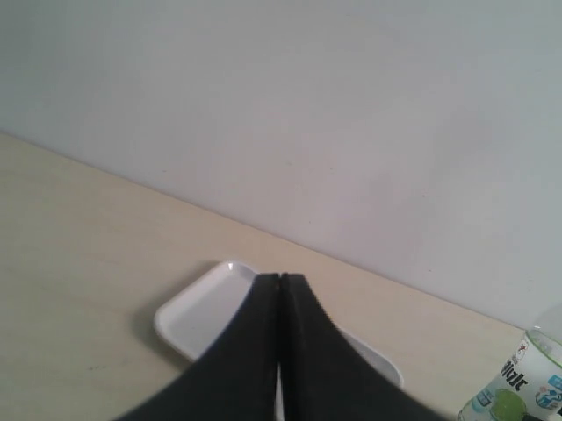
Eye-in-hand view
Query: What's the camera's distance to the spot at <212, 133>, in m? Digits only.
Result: 0.654
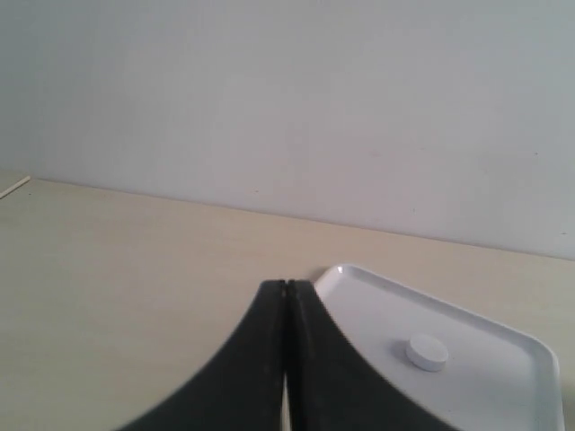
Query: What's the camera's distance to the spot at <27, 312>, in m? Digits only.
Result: 0.426
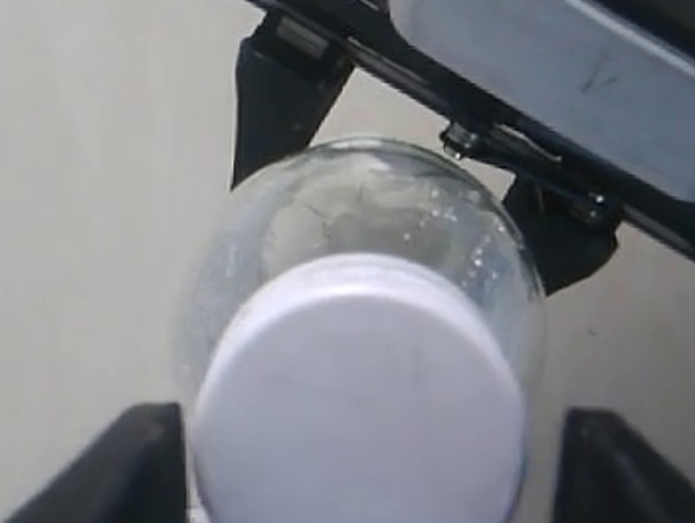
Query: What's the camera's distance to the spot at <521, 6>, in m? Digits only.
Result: 0.160
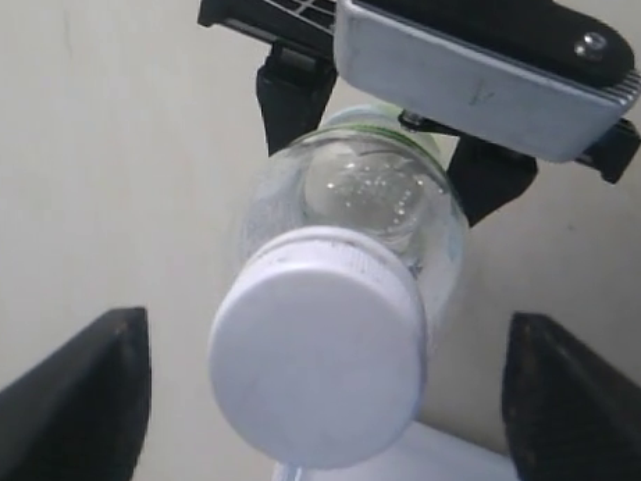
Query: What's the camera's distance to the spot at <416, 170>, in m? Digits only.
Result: 0.173
